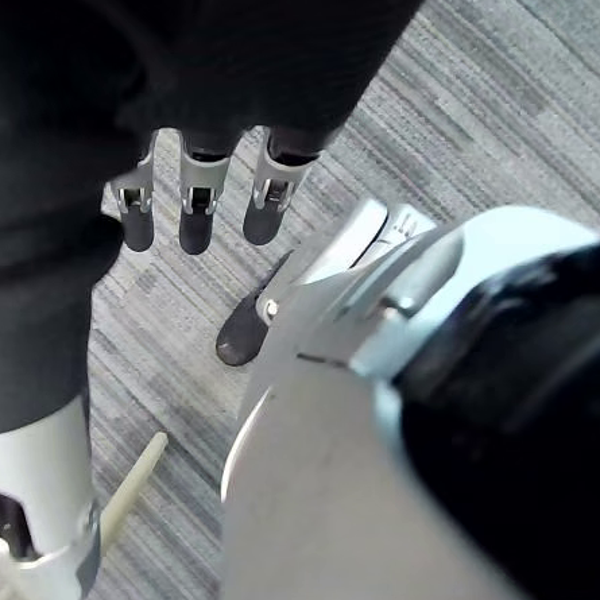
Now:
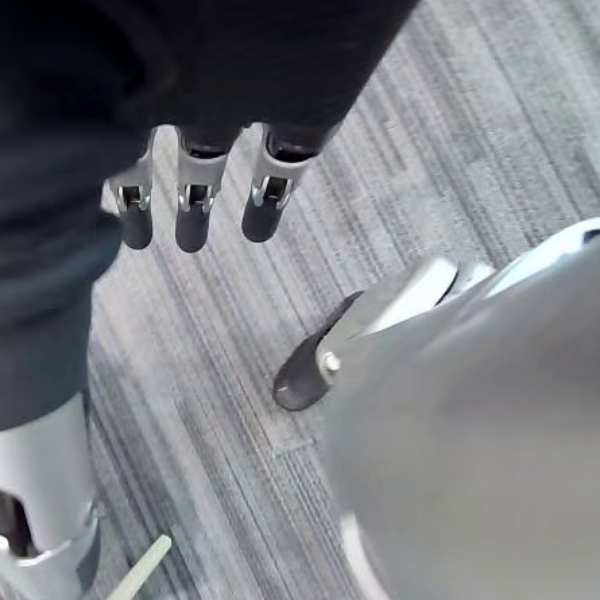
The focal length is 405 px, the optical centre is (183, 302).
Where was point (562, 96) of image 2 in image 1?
[597, 47]
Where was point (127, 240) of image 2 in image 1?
on the gripper
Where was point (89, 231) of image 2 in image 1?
on the gripper
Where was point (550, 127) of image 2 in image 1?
[596, 79]
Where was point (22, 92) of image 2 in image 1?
on the gripper
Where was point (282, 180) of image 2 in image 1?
on the gripper
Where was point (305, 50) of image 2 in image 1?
on the gripper
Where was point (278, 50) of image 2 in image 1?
on the gripper
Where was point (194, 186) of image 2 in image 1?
on the gripper
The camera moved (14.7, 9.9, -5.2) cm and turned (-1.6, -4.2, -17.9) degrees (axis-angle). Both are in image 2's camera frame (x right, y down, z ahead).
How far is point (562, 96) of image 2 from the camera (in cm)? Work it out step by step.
Same point in image 1: (597, 47)
Lens distortion: too large to triangulate
Depth by eye ≈ 46.7 cm
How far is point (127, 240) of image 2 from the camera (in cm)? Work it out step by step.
Same point in image 1: it moves with the camera, so can't triangulate
Depth by eye ≈ 16.5 cm
